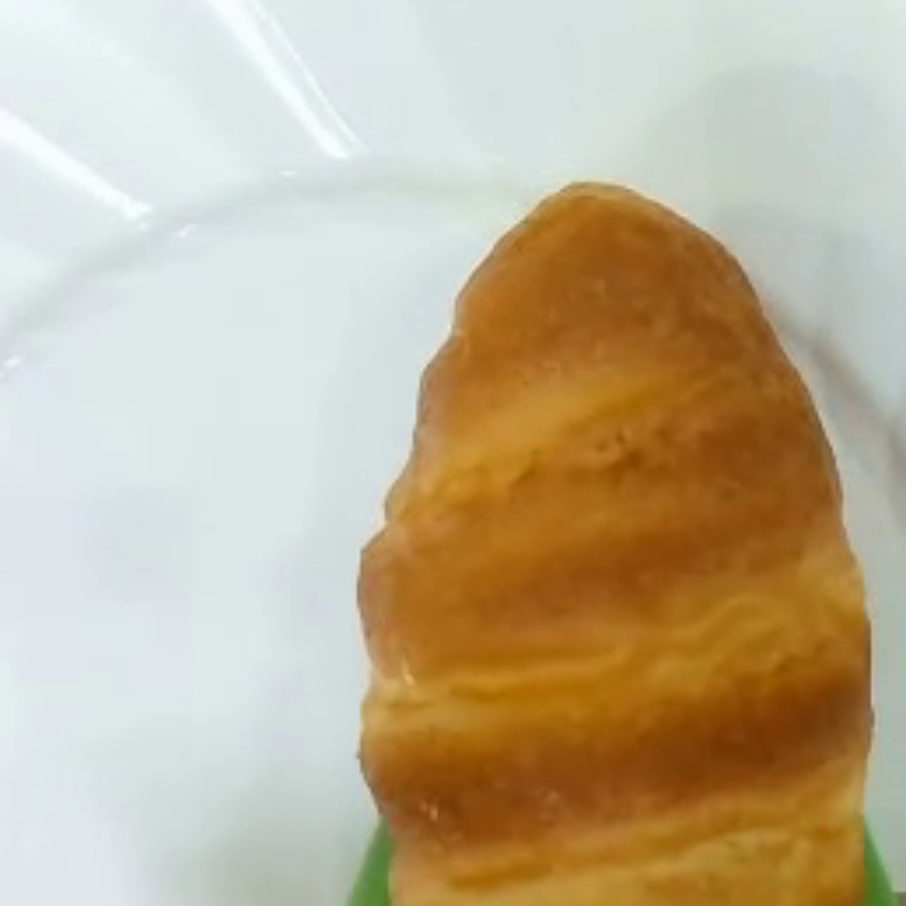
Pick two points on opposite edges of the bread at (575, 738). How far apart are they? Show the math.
True span ≈ 4.7 cm
Edges: (362, 738), (869, 738)
Apparent span = 869 − 362 = 507 px
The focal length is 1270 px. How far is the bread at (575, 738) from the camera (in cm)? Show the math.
Depth = focal length × true span ÷ apparent span = 1270 × 4.7 ÷ 507 = 11.8 cm
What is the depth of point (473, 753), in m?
0.111
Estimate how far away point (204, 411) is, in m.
0.145
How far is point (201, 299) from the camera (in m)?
0.141
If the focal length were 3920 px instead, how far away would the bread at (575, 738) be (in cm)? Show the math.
Depth = focal length × true span ÷ apparent span = 3920 × 4.7 ÷ 507 = 36.3 cm
